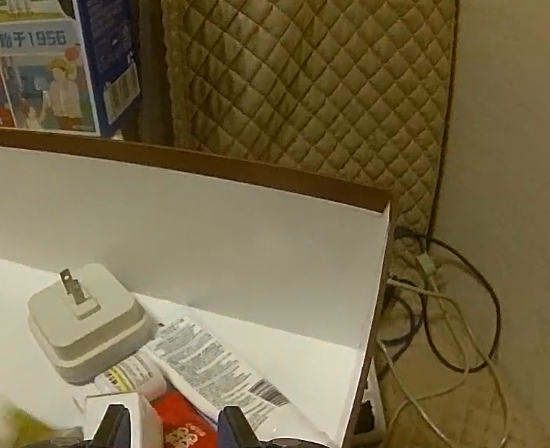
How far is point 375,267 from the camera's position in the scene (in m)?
0.265

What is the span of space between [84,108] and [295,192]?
308 mm

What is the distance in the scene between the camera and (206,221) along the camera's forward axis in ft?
0.960

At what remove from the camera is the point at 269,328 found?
0.333m

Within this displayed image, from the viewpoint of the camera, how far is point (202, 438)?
24.8 cm

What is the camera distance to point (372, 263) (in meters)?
0.271

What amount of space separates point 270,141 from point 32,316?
0.428 meters

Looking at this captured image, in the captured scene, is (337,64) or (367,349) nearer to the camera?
(367,349)

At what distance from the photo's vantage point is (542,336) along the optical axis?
66.3cm

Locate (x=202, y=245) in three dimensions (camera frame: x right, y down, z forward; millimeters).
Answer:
(-41, 12, 306)

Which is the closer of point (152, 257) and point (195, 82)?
point (152, 257)

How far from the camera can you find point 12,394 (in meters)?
0.284

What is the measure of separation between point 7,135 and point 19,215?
6.1 cm

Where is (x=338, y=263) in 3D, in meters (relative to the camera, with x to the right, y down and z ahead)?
(0.034, 0.020, 0.283)

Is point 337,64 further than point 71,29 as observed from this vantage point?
Yes

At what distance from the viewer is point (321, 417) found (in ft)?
0.944

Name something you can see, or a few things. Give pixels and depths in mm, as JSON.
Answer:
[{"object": "red packet", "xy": [191, 440], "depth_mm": 246}, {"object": "printed tube", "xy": [219, 368], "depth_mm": 299}, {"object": "brown-rimmed cardboard box", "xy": [148, 158], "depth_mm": 279}, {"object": "quilted cover", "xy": [306, 41], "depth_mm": 630}, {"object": "plug adapter", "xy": [89, 331], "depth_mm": 286}]

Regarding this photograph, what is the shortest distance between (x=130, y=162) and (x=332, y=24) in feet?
1.430
